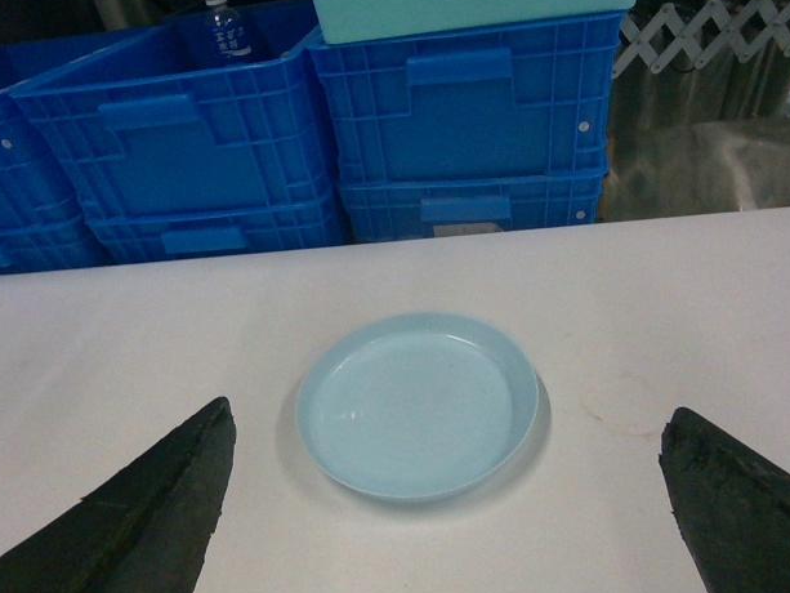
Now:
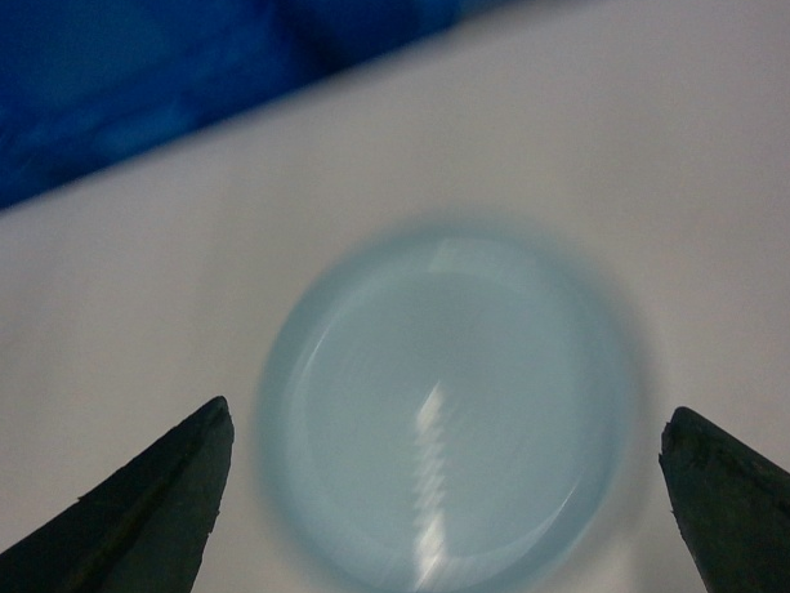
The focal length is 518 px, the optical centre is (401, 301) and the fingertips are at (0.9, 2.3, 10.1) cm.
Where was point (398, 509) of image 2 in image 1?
[389, 461]
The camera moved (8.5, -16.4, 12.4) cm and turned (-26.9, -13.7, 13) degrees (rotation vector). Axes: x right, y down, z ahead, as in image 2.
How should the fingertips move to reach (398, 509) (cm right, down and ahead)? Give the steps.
Same point in image 1: (389, 461)
Lens distortion: small
Corrected for the turn = (389, 461) rotated by (26.9, 13.7, -13) degrees = (523, 198)
Parallax in y = 198 − 509 = -311 px
Pixels from centre = 198 − 301 = -103 px
Depth = (focal length × move down − pixels from centre × move ahead) / parallax = (518 × (-16.4) − (-103) × 12.4) / (-311) = (-8495.2 − (-1277.2)) / (-311) = -7218 / (-311) = 23.2 cm
Right of the camera = (x − centre x) × depth / focal length = (398 − 401) × 23.2 / 518 = -0.1 cm
Down from the camera = (y − centre y) × depth / focal length = (509 − 301) × 23.2 / 518 = 9.3 cm
Offset = (right, down, depth) − fingertips = (-0.1, 9.3, 23.2) − (0.9, 2.3, 10.1) = (-1.0, 7.0, 13.1) cm
Would the fingertips close on that exact spot? no
